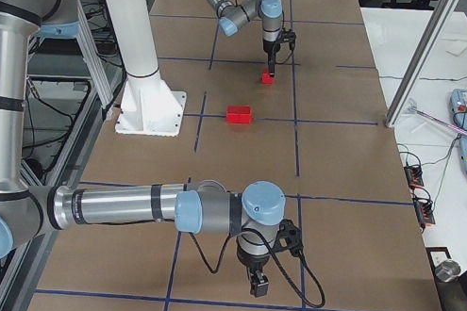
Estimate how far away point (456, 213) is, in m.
1.33
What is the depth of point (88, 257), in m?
1.10
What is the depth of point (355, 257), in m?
1.10
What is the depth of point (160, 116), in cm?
142.9
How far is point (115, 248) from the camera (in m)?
1.12
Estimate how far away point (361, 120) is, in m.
1.47
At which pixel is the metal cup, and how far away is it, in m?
(447, 270), 1.089 m
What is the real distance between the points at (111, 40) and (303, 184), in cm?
82.9
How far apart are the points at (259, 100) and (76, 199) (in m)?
1.03
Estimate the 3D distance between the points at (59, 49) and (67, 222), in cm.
320.6
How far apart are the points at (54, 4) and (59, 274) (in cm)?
75.9
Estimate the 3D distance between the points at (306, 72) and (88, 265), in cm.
128.2
